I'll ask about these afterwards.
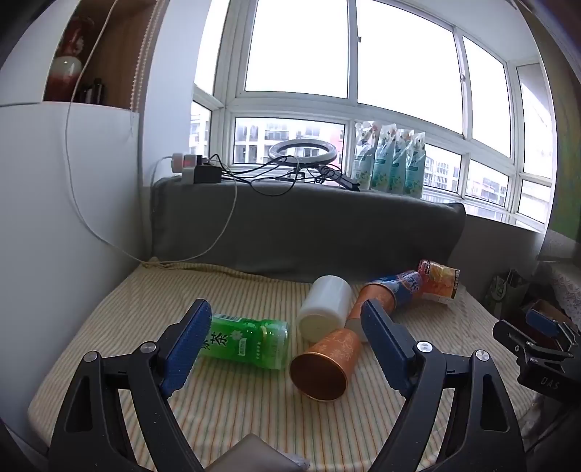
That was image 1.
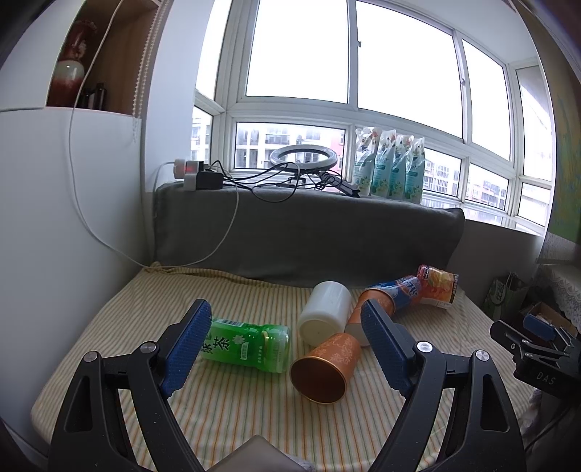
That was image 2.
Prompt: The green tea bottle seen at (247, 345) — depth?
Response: approximately 250 mm

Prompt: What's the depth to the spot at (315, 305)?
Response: approximately 318 mm

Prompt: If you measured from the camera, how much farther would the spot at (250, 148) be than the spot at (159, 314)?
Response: approximately 877 mm

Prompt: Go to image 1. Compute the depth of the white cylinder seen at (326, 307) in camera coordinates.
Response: approximately 295 mm

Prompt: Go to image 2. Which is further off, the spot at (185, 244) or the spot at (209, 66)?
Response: the spot at (209, 66)

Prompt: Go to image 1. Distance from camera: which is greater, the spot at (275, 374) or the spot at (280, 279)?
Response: the spot at (280, 279)

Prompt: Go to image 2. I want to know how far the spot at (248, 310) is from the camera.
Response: approximately 397 mm

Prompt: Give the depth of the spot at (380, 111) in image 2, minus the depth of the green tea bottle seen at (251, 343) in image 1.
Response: 875 mm

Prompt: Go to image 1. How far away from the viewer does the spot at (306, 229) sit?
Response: approximately 501 mm

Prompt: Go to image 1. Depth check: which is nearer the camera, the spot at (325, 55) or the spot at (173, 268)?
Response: the spot at (173, 268)

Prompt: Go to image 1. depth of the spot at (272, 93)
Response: approximately 1051 mm

